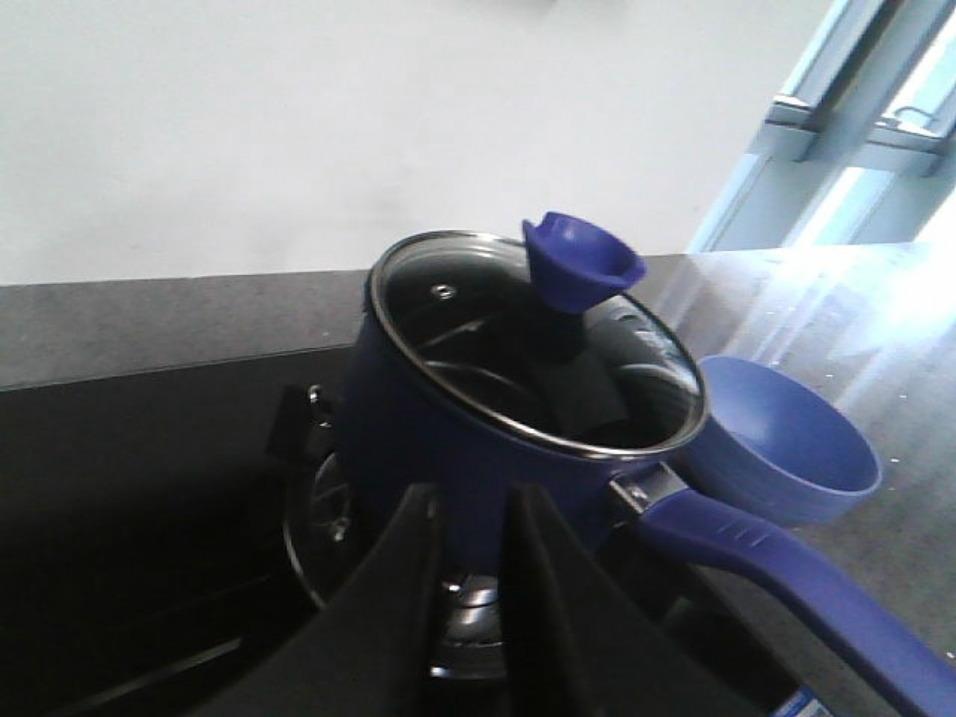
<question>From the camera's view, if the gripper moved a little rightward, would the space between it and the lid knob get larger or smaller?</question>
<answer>smaller</answer>
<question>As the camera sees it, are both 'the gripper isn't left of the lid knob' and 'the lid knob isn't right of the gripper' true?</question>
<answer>no</answer>
